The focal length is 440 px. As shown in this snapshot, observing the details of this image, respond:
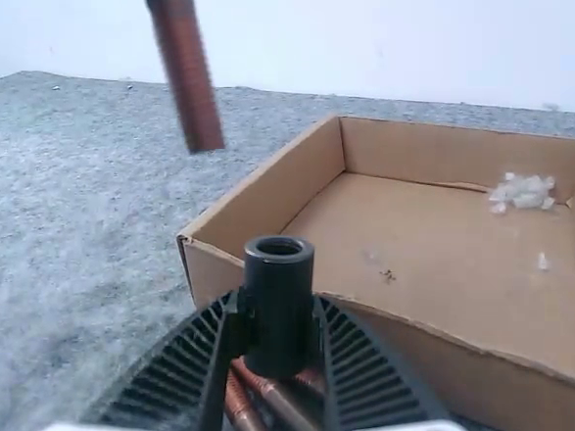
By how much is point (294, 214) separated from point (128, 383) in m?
0.175

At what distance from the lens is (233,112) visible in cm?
43.5

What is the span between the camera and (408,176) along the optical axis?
10.93 inches

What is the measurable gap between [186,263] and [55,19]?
55.0 cm

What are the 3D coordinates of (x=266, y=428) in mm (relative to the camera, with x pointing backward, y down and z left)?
(-147, 70, 7)

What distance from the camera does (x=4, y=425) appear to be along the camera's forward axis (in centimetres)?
16.4

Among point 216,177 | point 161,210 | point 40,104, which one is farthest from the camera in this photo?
point 40,104

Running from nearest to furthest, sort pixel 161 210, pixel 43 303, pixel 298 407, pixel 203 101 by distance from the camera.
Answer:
pixel 203 101, pixel 298 407, pixel 43 303, pixel 161 210

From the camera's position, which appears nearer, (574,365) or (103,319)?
(574,365)

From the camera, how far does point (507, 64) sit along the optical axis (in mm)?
366

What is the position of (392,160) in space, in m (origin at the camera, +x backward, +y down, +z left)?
(-0.278, -0.035, -0.067)

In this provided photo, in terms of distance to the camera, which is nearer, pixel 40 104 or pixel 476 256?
pixel 476 256

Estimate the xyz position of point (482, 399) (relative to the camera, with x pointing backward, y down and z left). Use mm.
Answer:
(-133, 56, -59)

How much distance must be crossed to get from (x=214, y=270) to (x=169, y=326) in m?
0.047

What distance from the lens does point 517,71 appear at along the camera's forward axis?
364 mm

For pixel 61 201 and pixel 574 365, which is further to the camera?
pixel 61 201

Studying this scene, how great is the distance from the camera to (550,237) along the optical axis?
21.7 cm

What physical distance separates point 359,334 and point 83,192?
27.3 centimetres

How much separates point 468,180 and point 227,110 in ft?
0.860

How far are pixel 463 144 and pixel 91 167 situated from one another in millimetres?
276

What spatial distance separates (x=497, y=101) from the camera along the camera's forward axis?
1.259 feet

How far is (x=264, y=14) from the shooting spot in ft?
1.456

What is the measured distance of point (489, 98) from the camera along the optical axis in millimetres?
386
